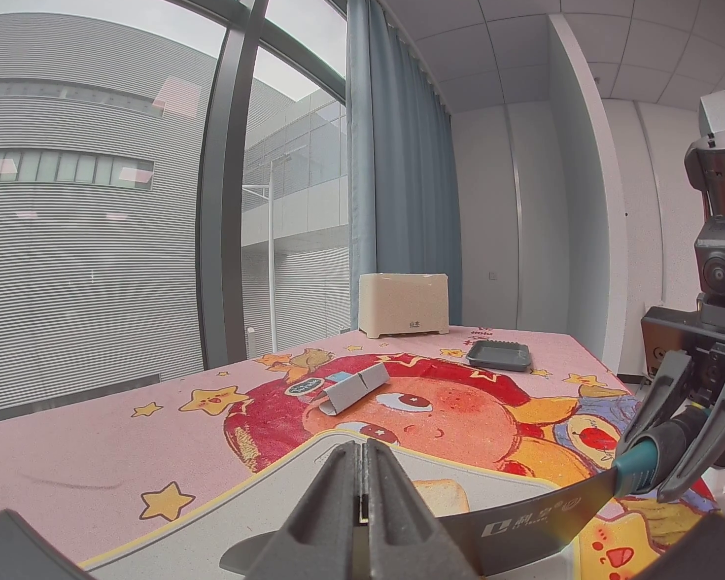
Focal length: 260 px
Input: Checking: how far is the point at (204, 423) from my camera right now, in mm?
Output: In camera coordinates, the point at (204, 423) has a depth of 211 mm.
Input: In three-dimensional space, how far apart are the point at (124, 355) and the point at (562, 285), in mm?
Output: From the point at (124, 355) to the point at (562, 285) it is 3237 mm.
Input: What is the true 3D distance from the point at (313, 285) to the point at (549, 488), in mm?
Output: Straight-line distance, the point at (313, 285) to the point at (549, 488): 1092 mm.
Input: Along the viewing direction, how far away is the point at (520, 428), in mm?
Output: In this image, the depth of the point at (520, 428) is roughly 202 mm.
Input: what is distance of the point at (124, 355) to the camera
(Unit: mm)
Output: The estimated depth of the point at (124, 355) from the camera is 531 mm.
